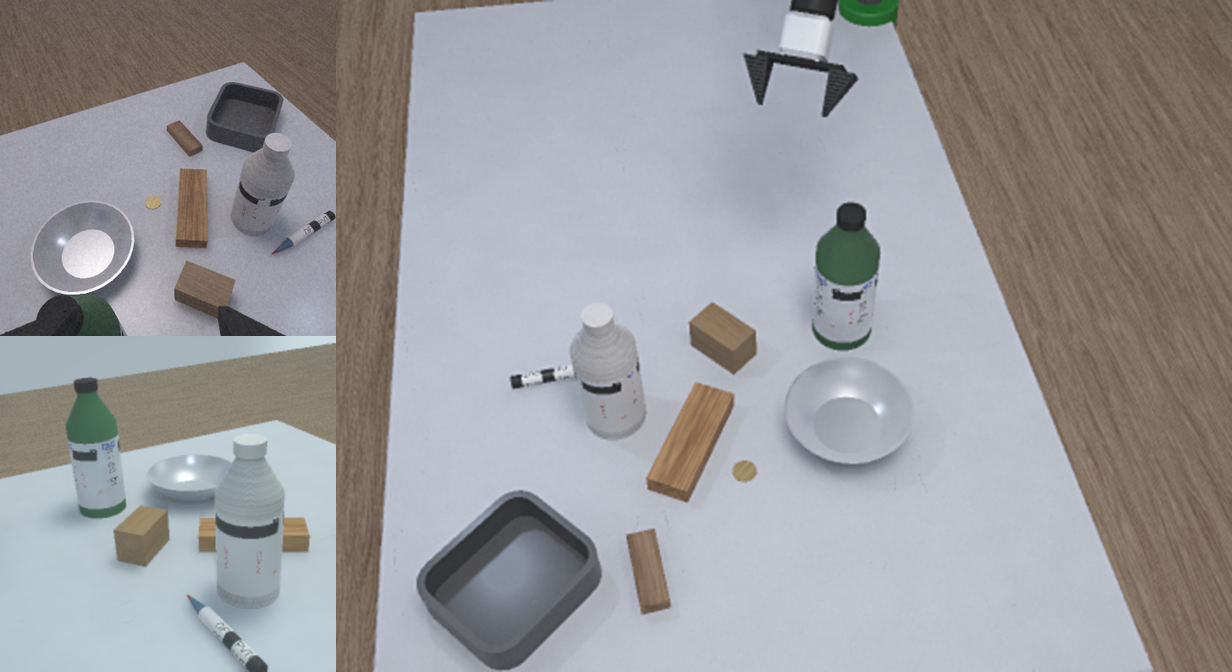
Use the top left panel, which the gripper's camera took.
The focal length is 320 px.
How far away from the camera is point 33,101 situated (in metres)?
1.866

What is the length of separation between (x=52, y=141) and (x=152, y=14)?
2.285 m

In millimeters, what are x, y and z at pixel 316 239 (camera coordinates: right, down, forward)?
(219, 105, 455)

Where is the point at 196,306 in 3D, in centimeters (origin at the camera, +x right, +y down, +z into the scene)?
(3.6, 17.3, 39.0)

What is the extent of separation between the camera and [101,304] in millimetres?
275

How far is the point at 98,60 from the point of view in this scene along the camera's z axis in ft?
7.000

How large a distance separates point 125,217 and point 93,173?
132mm

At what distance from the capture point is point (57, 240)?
45.3cm

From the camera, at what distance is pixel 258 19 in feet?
8.103

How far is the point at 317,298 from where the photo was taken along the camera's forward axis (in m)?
0.402

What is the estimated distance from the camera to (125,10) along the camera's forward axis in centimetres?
260.0

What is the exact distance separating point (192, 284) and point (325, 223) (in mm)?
227

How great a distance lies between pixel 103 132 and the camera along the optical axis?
0.608 meters

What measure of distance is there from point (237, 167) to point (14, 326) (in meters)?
0.396

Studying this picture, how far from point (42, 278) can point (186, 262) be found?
7.08 inches

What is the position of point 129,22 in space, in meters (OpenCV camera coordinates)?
(-0.295, -1.134, 2.469)

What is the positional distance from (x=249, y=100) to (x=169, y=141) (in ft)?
0.647

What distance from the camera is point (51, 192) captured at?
52.1 cm
